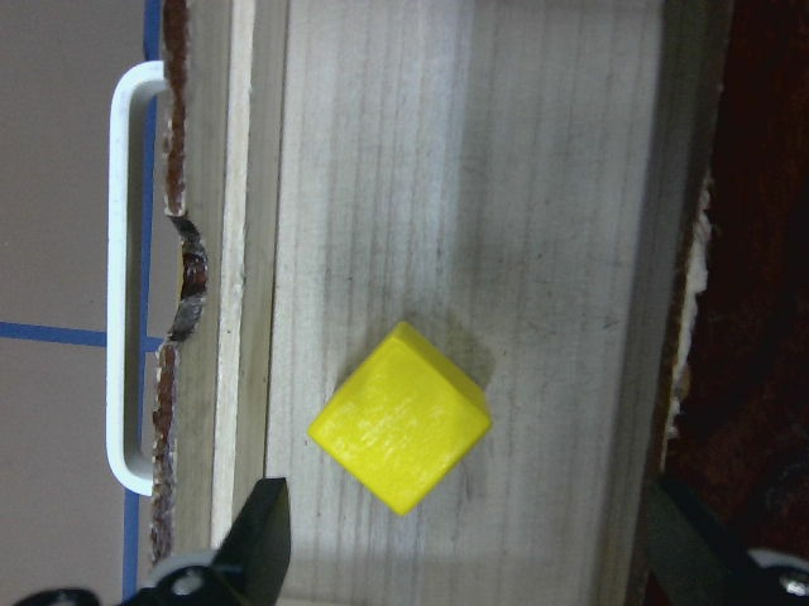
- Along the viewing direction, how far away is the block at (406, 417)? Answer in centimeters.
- 20.7cm, roughly.
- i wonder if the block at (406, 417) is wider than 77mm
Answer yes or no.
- no
